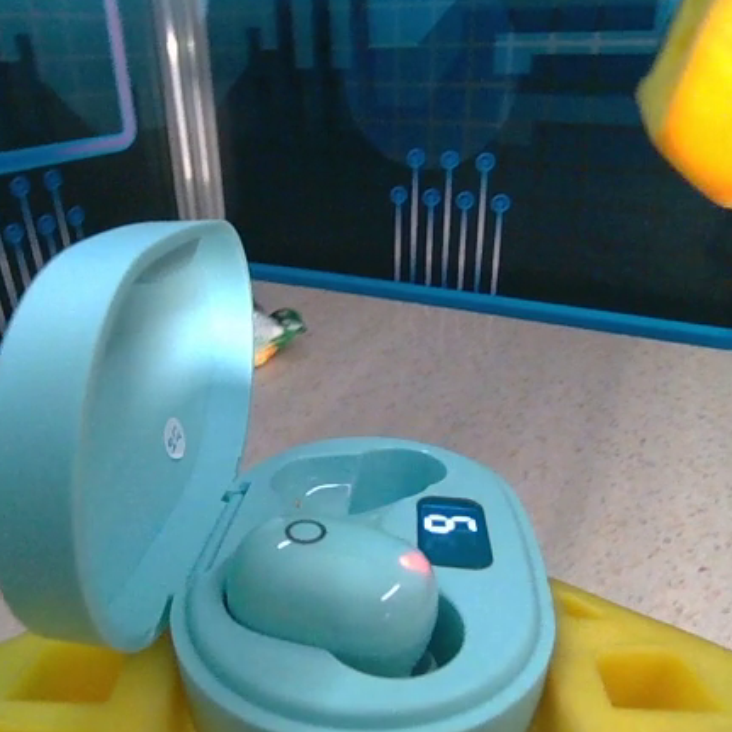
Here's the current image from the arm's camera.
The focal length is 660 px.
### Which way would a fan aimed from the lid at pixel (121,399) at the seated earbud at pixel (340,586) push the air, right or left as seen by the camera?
Right

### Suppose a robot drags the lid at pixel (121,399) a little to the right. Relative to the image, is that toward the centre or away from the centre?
Toward the centre

